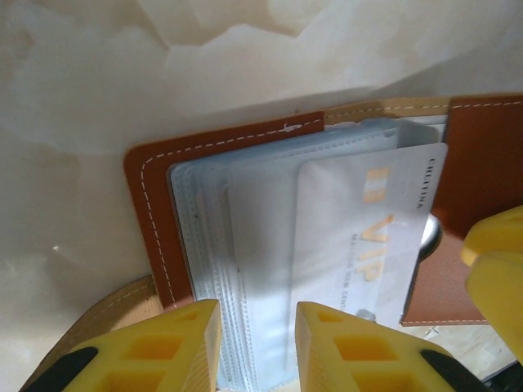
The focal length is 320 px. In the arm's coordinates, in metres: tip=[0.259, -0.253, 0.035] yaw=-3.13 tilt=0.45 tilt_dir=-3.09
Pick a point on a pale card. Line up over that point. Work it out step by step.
Pale card: at (372, 237)
Where the gripper would land: (247, 299)
Error right in the image: about 0.043 m
Error up in the image: about 0.014 m
Image right, in the arm's axes = (cos(yaw), sin(yaw)) = (cos(-3.13), sin(-3.13)) = (-1.000, -0.012)
Image up, in the arm's axes = (-sin(yaw), cos(yaw)) = (0.012, -1.000)
Move = error right * image right + error up * image up = 0.043 * (-1.000, -0.012) + 0.014 * (0.012, -1.000) = (-0.043, -0.015) m
Goal = tip + move = (0.259, -0.253) + (-0.043, -0.015) = (0.216, -0.268) m
Distance to move = sqrt((-0.043)^2 + (-0.015)^2) = 0.046 m
Lined up before the move (within 0.02 m)? 0.046 >= 0.02, so no
